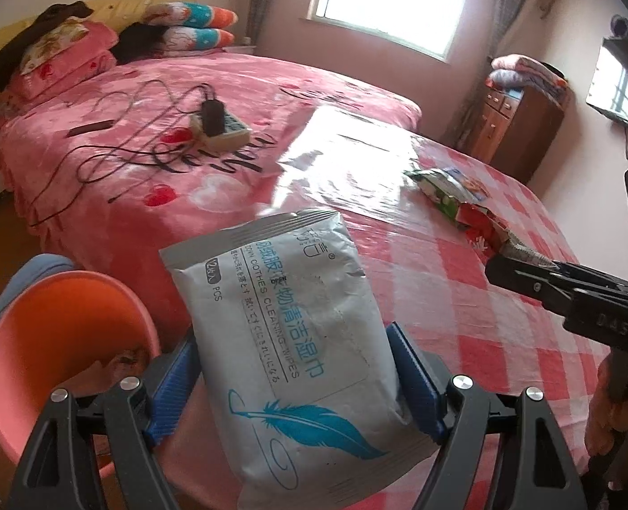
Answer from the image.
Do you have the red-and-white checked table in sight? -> Yes
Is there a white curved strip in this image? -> No
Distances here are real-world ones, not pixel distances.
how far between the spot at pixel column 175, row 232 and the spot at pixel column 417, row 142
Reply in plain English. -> Straight-line distance, the spot at pixel column 175, row 232 to the spot at pixel column 417, row 142: 45.2 cm.
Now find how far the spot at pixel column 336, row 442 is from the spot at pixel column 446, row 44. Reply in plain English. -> Taking depth into account, the spot at pixel column 446, row 44 and the spot at pixel column 336, row 442 are 288.7 cm apart.
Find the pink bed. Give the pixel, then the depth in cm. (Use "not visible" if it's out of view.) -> column 174, row 142, 48.4 cm
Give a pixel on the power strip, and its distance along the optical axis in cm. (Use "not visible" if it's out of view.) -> column 231, row 140, 49.2 cm
